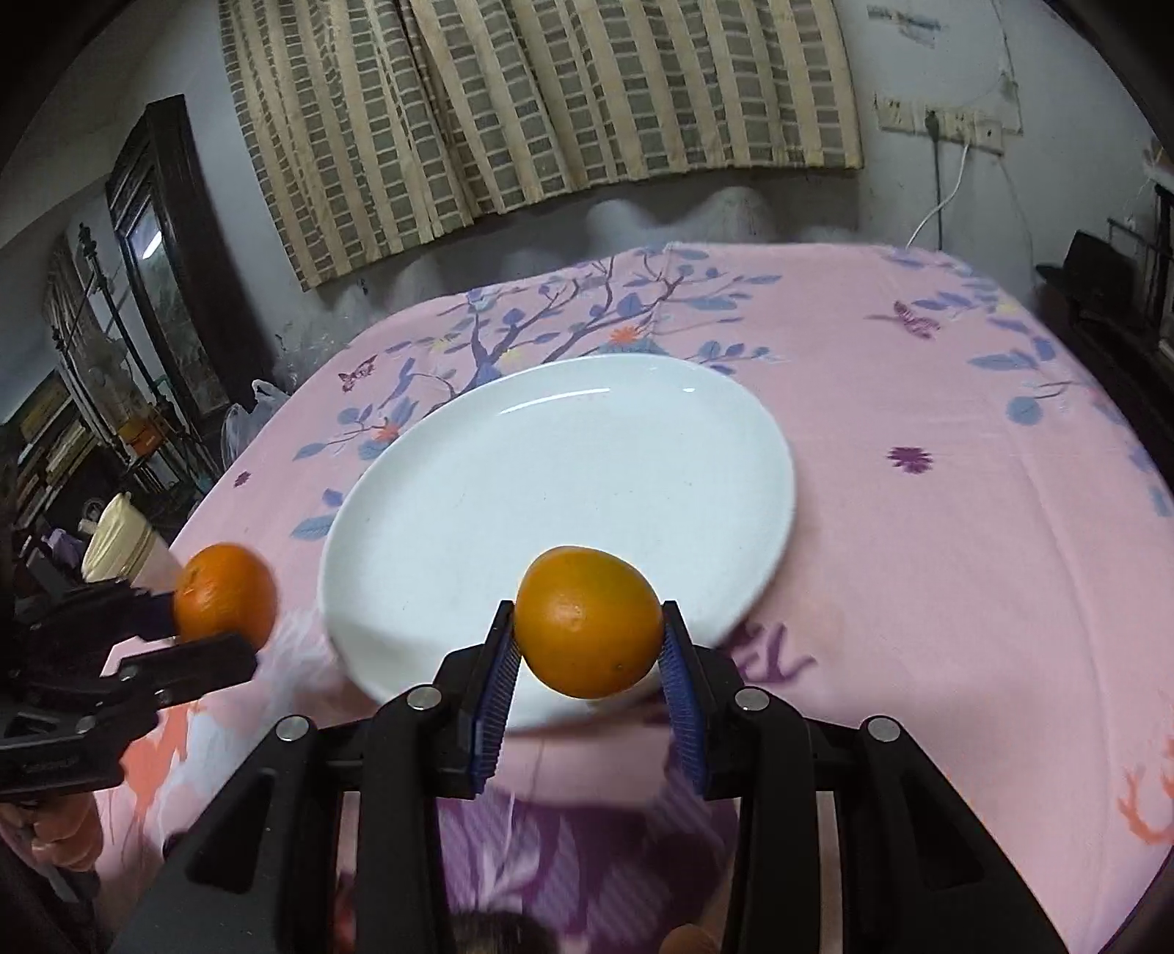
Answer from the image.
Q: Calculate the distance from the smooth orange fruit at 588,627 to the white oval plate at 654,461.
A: 17cm
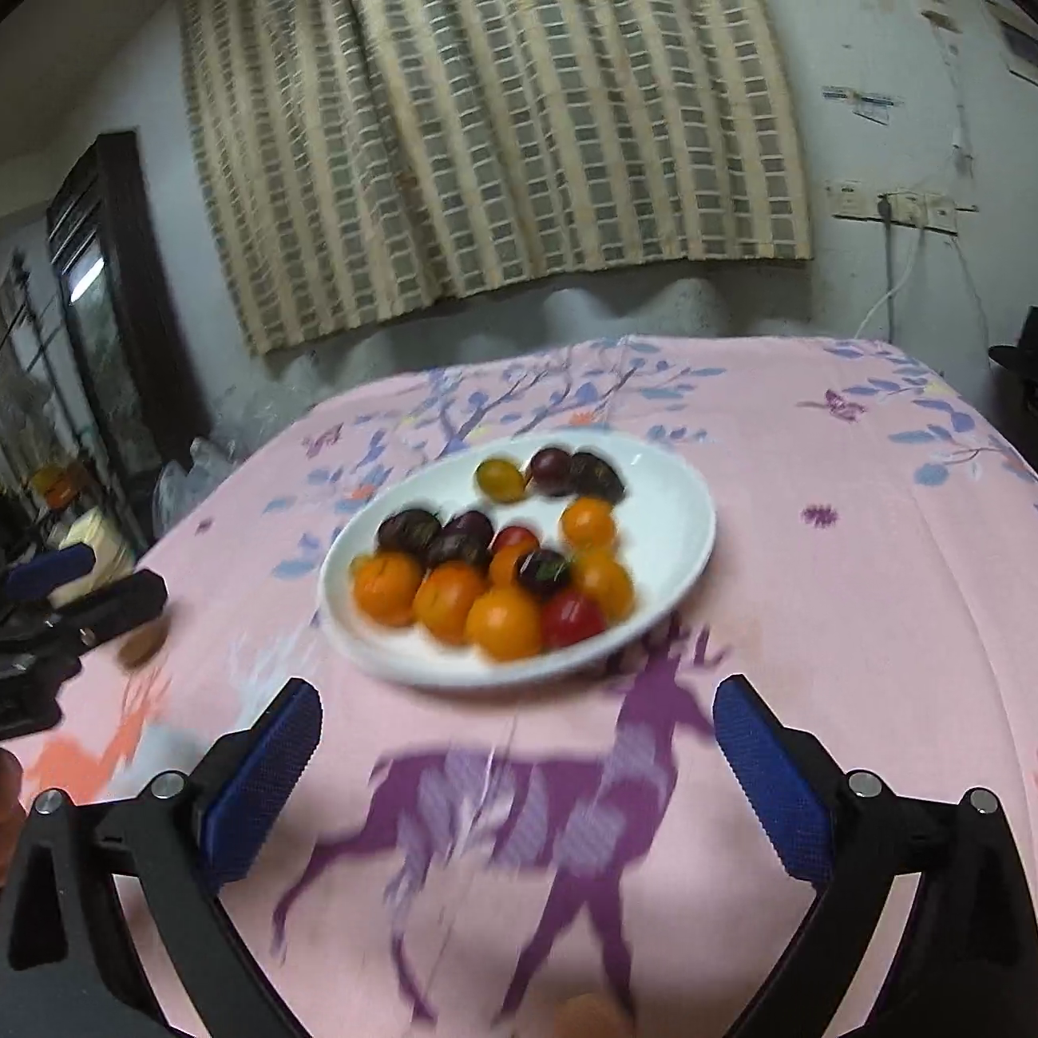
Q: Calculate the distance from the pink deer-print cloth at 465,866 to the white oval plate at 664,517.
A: 24cm
